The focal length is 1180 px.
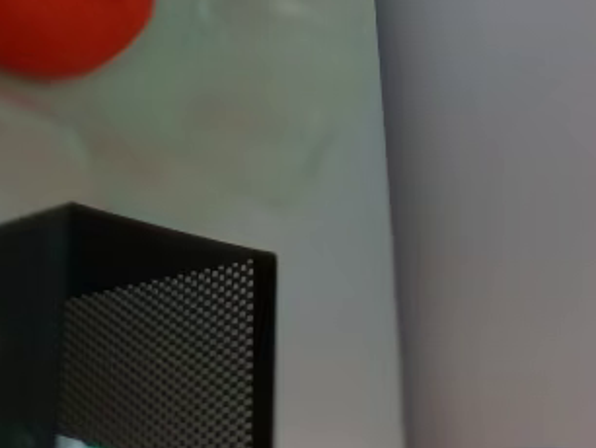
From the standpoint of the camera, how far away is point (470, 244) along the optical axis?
0.527m

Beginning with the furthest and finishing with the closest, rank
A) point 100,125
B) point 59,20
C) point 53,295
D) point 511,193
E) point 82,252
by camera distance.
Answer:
point 511,193 → point 100,125 → point 59,20 → point 82,252 → point 53,295

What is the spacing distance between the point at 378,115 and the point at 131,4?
0.646ft

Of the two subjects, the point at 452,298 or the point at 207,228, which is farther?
the point at 452,298

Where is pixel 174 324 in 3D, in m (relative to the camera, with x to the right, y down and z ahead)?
(-0.034, 0.028, 0.326)

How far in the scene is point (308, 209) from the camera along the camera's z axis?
497 millimetres

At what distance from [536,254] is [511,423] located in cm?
7.3

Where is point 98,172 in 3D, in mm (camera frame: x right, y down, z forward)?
(-70, -18, 414)

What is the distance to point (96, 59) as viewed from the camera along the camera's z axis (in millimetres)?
382

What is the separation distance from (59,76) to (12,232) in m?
0.126

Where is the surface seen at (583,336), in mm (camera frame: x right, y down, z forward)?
(117, 46, 489)

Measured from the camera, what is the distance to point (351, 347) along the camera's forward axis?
0.502 metres

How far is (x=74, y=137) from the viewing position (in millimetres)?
409

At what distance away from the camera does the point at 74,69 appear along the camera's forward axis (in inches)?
15.05

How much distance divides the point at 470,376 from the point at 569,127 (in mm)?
115

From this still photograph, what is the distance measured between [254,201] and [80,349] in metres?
0.139

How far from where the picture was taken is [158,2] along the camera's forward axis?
17.59 inches

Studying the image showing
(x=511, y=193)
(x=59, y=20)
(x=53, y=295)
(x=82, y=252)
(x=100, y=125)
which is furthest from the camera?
(x=511, y=193)

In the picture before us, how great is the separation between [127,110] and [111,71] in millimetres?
15

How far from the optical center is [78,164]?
0.408 meters

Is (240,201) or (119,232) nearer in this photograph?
(119,232)

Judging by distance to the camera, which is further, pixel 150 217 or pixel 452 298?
pixel 452 298

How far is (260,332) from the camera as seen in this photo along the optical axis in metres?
0.309
